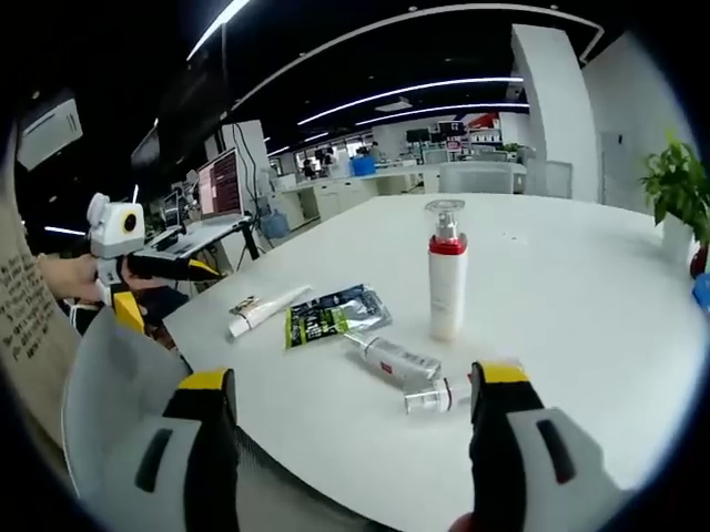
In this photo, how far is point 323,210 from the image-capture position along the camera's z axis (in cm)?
324.7

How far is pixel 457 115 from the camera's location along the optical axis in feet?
14.78

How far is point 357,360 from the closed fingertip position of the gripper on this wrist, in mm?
153

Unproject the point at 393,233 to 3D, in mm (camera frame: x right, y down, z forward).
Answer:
(114, -91, 652)

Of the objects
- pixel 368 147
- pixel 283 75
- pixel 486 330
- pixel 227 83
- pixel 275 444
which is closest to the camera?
pixel 275 444

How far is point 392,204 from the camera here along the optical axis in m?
1.01

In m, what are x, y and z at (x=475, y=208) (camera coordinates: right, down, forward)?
(0.435, -0.201, 0.732)

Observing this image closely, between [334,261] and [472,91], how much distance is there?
6062mm

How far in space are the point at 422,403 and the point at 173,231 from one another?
161.4 cm

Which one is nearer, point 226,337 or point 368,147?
point 226,337

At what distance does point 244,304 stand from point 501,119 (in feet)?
20.36

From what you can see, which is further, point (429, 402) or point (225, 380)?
point (429, 402)

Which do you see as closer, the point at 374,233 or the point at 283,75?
the point at 374,233

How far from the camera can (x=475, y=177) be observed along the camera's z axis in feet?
3.57

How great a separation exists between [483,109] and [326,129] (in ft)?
13.15

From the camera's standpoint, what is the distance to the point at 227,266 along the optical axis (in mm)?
1984

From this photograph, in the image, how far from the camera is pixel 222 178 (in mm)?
665

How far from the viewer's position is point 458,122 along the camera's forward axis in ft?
12.72

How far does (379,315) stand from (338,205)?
2858 millimetres

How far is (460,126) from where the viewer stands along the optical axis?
3.91 m

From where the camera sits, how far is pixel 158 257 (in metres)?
0.23

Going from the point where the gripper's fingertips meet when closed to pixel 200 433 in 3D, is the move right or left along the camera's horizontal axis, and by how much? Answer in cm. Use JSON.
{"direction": "left", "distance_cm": 6.2}

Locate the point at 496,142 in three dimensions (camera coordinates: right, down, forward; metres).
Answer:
(3.398, -2.915, 4.192)

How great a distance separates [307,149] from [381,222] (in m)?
5.52

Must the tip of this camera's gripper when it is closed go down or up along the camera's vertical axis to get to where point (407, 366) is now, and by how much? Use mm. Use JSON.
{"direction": "down", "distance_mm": 46}

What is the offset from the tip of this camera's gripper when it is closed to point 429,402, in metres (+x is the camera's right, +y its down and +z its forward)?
(0.057, 0.068, 0.046)

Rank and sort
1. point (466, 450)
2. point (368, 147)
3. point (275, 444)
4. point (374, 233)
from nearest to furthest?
point (466, 450) < point (275, 444) < point (374, 233) < point (368, 147)
